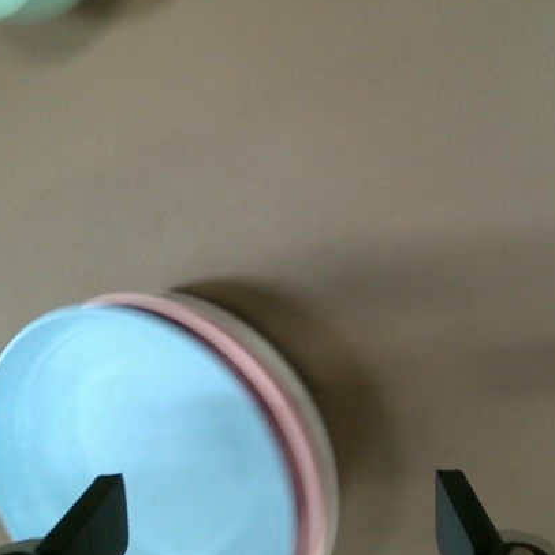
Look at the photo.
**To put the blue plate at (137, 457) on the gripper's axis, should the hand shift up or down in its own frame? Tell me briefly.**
Move the gripper down.

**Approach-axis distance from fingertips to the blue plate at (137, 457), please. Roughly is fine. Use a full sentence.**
Along the tool axis, the blue plate at (137, 457) sits beyond the tool tip by 12cm.

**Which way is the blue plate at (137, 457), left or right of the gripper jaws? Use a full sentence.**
To center on the blue plate at (137, 457), the arm must translate left.

